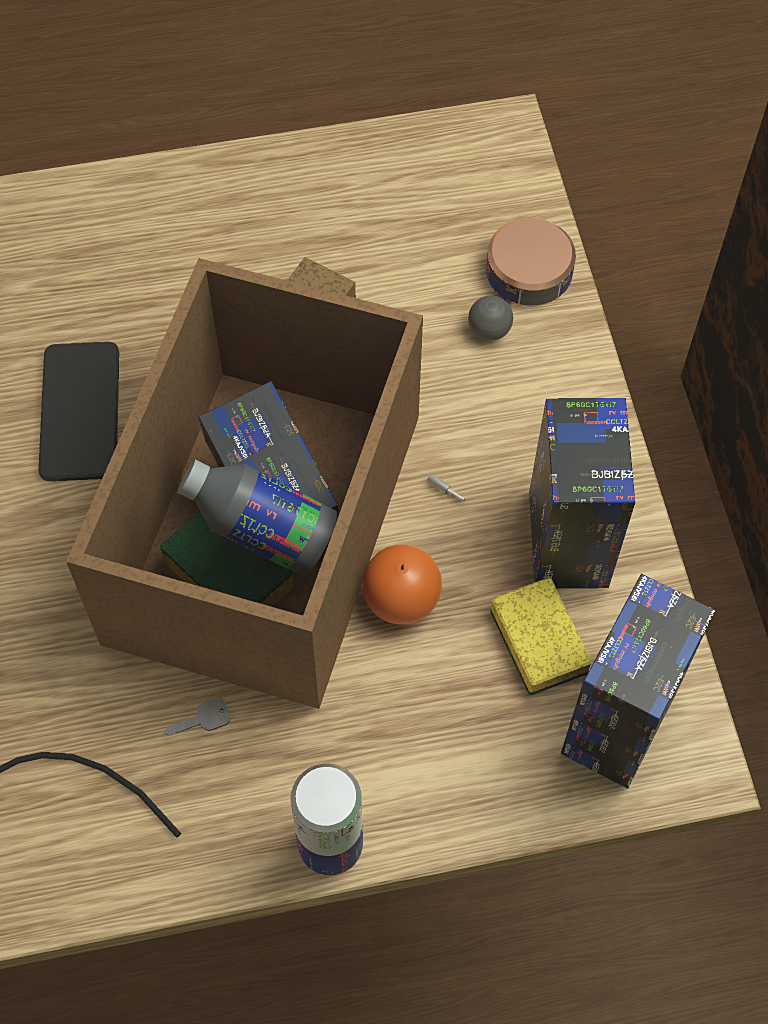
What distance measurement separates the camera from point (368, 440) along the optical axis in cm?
128.9

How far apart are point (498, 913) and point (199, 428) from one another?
79.6cm

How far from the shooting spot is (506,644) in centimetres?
138.7

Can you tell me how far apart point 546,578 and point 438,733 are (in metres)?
0.17

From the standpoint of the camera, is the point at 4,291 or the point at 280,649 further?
the point at 4,291

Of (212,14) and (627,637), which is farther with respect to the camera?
(212,14)

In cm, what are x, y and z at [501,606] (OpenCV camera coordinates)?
(10.1, 8.1, 137.9)

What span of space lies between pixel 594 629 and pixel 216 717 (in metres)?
0.34

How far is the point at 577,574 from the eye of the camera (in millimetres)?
1390

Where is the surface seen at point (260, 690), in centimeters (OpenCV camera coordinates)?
(-10.5, 15.2, 136.8)

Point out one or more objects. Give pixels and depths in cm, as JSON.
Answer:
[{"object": "box", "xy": [635, 679], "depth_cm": 119.6}, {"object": "sponge", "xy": [224, 564], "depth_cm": 138.6}]

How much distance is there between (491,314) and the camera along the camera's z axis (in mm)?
1499

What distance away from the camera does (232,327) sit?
143.2cm

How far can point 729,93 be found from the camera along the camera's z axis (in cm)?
253.6

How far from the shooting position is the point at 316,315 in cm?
137.4

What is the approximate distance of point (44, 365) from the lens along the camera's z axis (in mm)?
1511

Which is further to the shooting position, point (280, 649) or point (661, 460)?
point (661, 460)

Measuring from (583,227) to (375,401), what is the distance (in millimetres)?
1047
